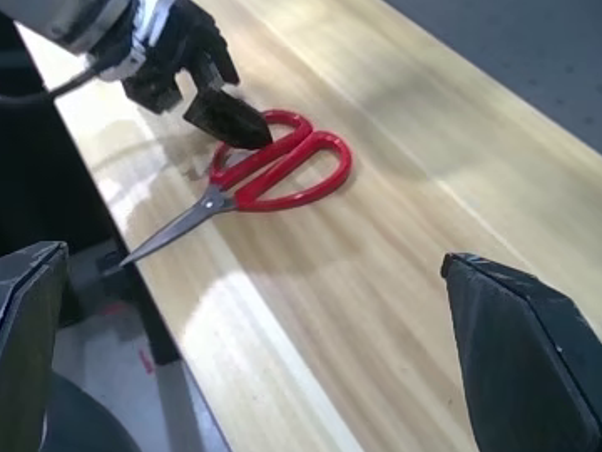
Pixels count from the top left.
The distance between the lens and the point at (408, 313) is 0.37 m.
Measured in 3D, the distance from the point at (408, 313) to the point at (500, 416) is 0.26 m.
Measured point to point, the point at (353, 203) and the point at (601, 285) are 0.14 m apart.
